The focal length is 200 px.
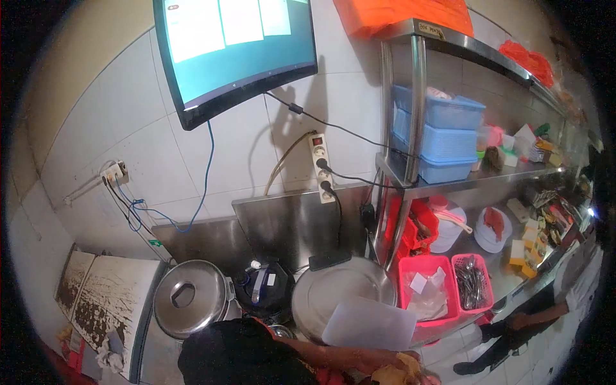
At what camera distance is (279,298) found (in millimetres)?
798

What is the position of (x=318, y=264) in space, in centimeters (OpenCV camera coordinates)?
(3.7, 25.2, 74.6)

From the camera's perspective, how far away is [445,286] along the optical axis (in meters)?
0.626

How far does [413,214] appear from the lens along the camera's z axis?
2.863ft

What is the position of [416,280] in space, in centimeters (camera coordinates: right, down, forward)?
(46.0, 34.5, 70.4)

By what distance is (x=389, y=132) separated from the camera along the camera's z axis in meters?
0.624

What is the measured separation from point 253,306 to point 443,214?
96.4 centimetres

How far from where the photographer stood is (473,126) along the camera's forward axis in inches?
15.55

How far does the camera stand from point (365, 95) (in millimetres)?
586

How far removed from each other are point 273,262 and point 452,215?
0.877 metres

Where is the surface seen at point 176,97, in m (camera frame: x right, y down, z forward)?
(-0.159, -0.123, 0.172)

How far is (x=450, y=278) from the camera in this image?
1.952ft

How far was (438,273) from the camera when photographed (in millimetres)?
703

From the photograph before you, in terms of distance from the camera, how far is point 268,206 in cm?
110.2

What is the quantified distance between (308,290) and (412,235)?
44.1 centimetres

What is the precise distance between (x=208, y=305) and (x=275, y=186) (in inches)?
24.67
